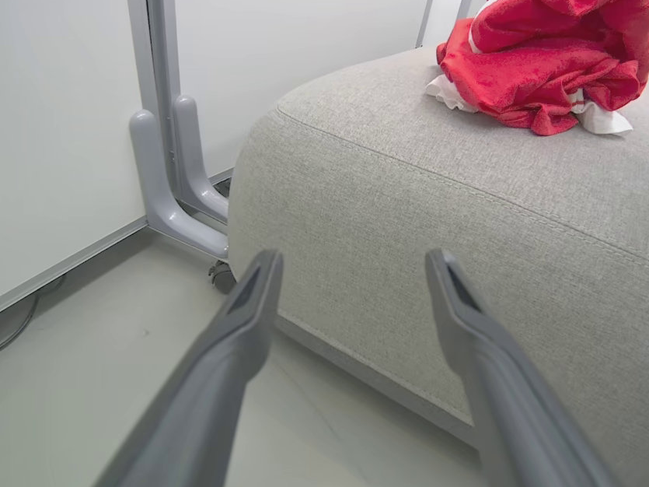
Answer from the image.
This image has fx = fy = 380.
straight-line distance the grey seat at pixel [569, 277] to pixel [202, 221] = 56.7 centimetres.
